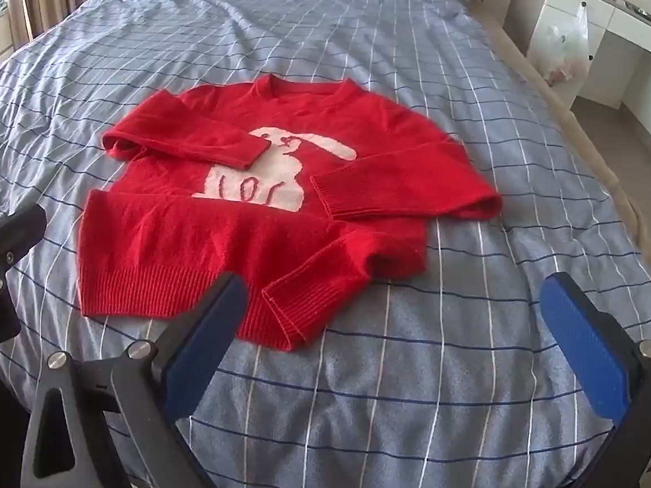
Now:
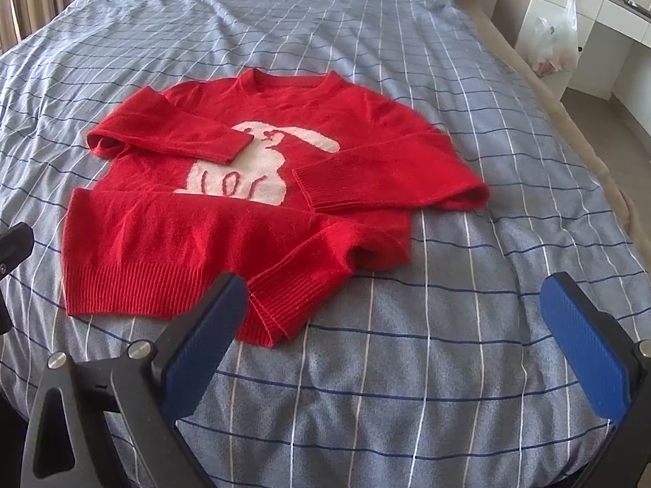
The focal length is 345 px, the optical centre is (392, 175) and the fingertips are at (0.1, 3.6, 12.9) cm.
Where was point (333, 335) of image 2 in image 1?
[351, 340]
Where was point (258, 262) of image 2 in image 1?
[276, 268]
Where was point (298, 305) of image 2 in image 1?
[316, 310]
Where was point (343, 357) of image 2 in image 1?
[359, 362]
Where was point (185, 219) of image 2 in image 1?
[204, 223]
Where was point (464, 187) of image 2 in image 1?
[478, 197]
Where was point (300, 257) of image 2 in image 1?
[319, 264]
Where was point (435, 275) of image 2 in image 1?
[449, 283]
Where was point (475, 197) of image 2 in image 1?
[489, 207]
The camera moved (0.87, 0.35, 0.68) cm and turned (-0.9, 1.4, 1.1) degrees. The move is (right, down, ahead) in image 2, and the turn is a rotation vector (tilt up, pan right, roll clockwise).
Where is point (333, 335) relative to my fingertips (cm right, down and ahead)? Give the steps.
In image 1: (351, 340)
Lens distortion: too large to triangulate
Estimated depth ~ 24.9 cm
Right of the camera ~ -4.6 cm
Down from the camera ~ 12.6 cm
From the fingertips = (right, down, depth) - fingertips = (-4.6, 12.6, 24.9) - (0.1, 3.6, 12.9) = (-4.7, 9.0, 12.0) cm
Between the fingers? no
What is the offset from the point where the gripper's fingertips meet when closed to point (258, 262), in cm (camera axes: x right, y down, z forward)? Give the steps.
In image 1: (276, 268)
Lens distortion: too large to triangulate
Estimated depth ~ 26.3 cm
Right of the camera ~ -11.0 cm
Down from the camera ~ 7.2 cm
From the fingertips = (right, down, depth) - fingertips = (-11.0, 7.2, 26.3) - (0.1, 3.6, 12.9) = (-11.1, 3.6, 13.4) cm
Between the fingers? no
